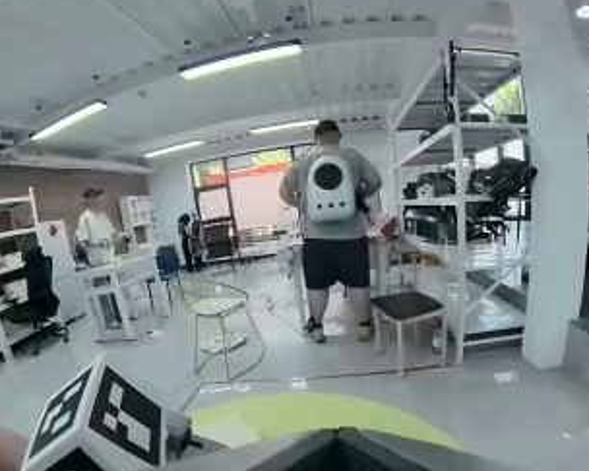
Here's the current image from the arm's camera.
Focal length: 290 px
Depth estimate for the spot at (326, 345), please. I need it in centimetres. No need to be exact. 212
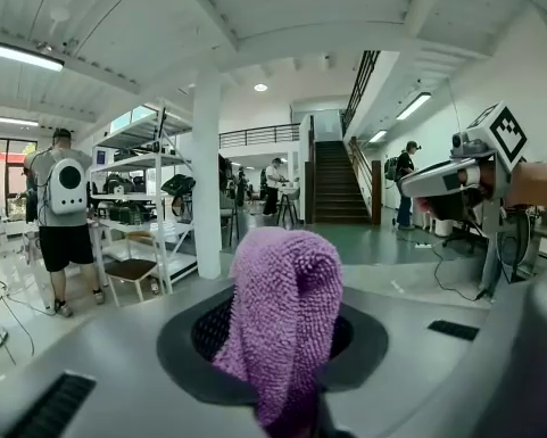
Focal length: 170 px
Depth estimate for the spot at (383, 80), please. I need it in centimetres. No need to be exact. 181
